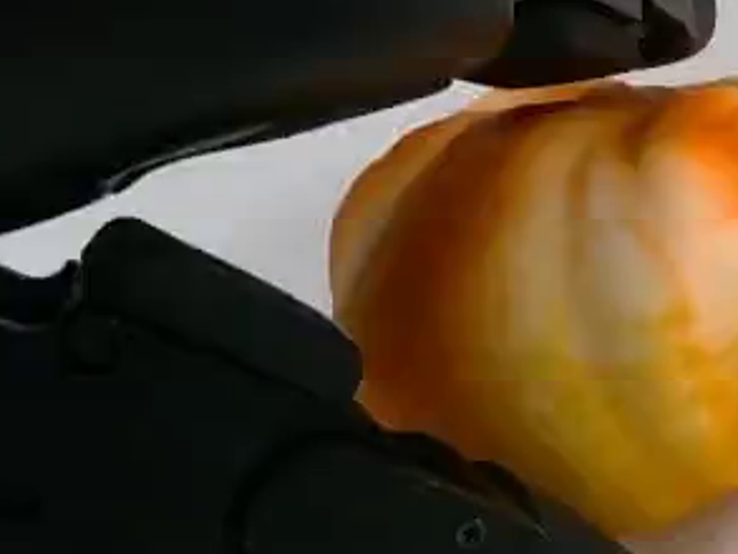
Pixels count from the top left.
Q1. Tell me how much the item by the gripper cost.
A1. Can't tell from the photo.

Q2. Checking: how far is the bread near (691, 288) from my camera right now? A rough figure will do.
A2. ~12 cm

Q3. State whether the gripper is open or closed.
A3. The gripper is open, with a gap between its jaws.

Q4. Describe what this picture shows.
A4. A black gripper has its jaws around a rounded, glossy, orange-brown and cream object that looks like a bread roll, in front of a pale background.

